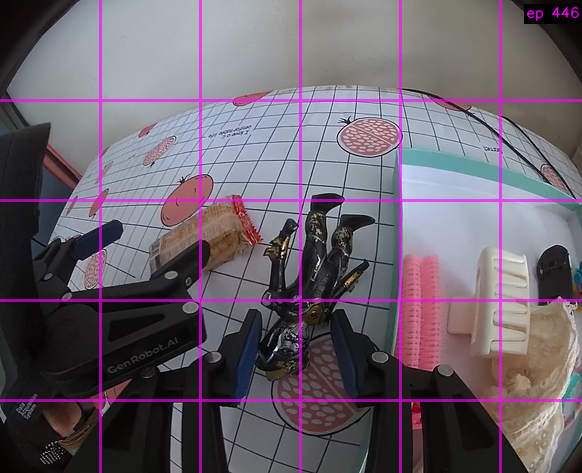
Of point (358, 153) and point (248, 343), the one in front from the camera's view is point (248, 343).
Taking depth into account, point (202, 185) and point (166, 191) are six centimetres apart.
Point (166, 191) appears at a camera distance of twenty-two centimetres.
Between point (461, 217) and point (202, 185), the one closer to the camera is point (461, 217).
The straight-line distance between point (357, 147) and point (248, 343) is seventeen centimetres.
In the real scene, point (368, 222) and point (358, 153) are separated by seven centimetres, point to point.
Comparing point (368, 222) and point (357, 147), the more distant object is point (357, 147).
